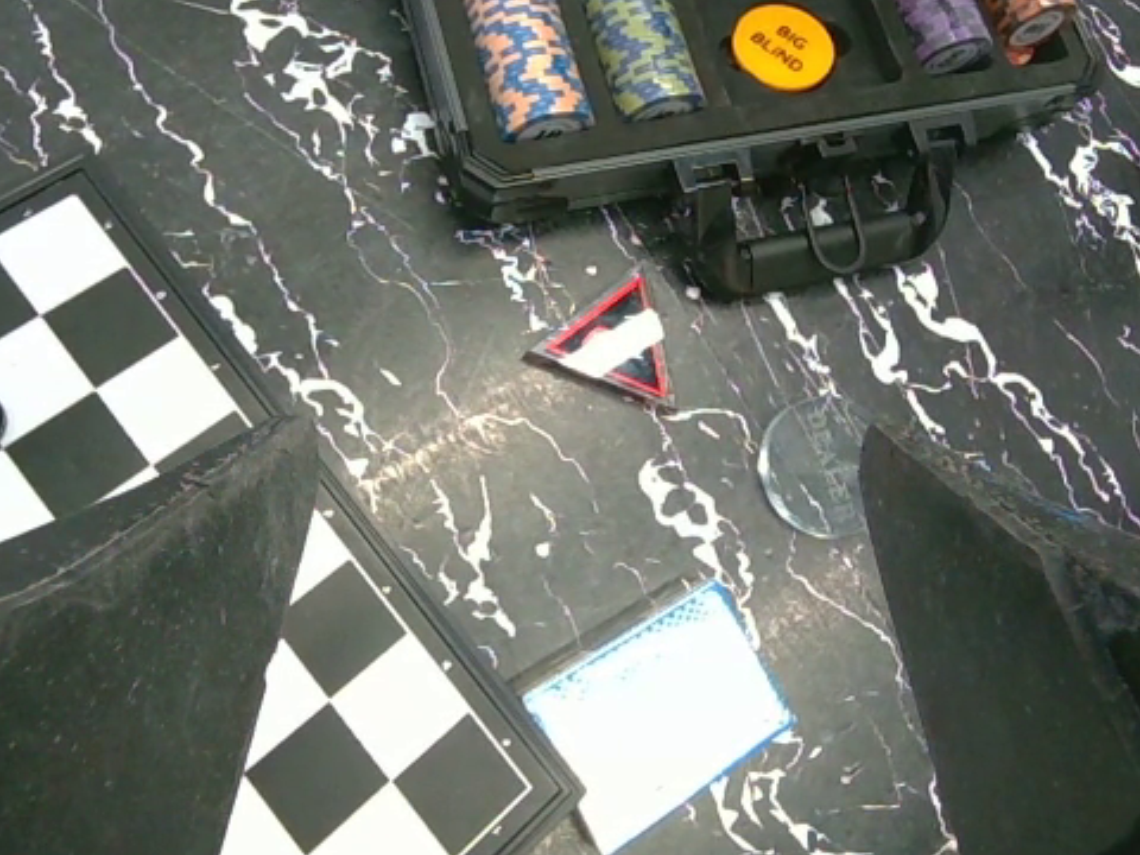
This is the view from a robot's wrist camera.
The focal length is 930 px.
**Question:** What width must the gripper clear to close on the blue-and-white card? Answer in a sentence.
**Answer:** The width across the blue-and-white card works out to 8.4 cm.

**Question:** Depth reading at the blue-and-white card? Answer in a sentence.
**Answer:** The distance from the camera to the blue-and-white card is 35.6 cm.

